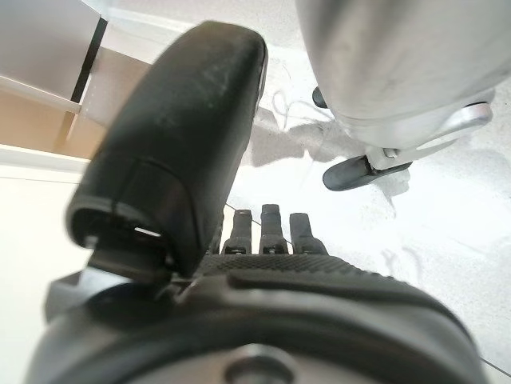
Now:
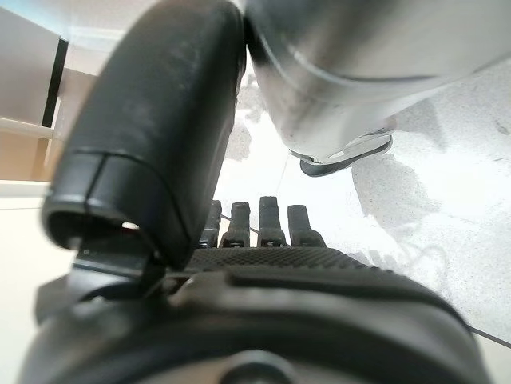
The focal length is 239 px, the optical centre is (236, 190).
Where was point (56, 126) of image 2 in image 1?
[84, 102]
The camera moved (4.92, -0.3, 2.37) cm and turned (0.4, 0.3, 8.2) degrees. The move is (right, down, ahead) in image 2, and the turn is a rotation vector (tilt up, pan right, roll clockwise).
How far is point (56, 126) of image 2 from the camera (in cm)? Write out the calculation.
Match in image 1: (84, 102)
Lens distortion: small
With the camera's turn undone = (84, 102) rotated by (-0.4, -0.3, -8.2) degrees = (72, 126)
Parallax in x = 72 - 56 = 16 px
Pixels from centre = 72 - 236 = -164 px
Depth = (focal length * move right - pixels from centre * move ahead) / parallax = (239 * 4.92 - (-164) * 2.37) / 16 = (1175.88 - (-388.68)) / 16 = 1564.56 / 16 = 97.8 cm
